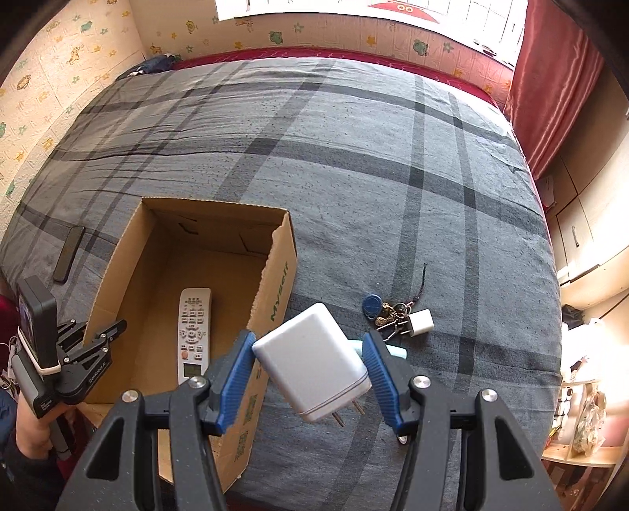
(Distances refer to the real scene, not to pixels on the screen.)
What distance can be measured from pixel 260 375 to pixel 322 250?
19.3 cm

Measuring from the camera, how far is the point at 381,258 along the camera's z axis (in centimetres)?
33.8

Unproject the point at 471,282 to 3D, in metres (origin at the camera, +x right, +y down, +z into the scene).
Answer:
(0.250, 0.014, 0.316)

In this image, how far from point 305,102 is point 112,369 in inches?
27.01

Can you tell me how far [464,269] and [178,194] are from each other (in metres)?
0.529

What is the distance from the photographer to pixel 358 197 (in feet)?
1.259

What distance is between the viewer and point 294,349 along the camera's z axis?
0.107 meters

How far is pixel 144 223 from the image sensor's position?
10.65 inches

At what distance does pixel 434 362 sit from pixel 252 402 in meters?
0.231

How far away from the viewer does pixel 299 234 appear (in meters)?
0.355

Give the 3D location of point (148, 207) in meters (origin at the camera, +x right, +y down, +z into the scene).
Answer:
(-0.226, -0.091, 0.273)

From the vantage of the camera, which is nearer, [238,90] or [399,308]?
[399,308]

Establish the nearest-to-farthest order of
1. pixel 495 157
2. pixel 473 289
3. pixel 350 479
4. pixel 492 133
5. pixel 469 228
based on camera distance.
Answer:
pixel 350 479, pixel 473 289, pixel 469 228, pixel 495 157, pixel 492 133

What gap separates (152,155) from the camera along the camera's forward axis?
47.3 cm

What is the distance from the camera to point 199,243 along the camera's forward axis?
343 millimetres

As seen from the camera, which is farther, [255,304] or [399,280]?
[399,280]

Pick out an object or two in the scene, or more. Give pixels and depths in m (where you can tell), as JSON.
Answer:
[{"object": "small white adapter", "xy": [421, 322], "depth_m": 0.280}, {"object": "white charger plug", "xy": [315, 362], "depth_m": 0.105}, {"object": "blue tag", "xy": [372, 305], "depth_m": 0.307}, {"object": "open cardboard box", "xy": [275, 275], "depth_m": 0.228}, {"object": "red curtain", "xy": [550, 79]}, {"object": "grey plaid bedsheet", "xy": [354, 157], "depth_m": 0.420}]

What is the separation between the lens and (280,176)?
404 millimetres
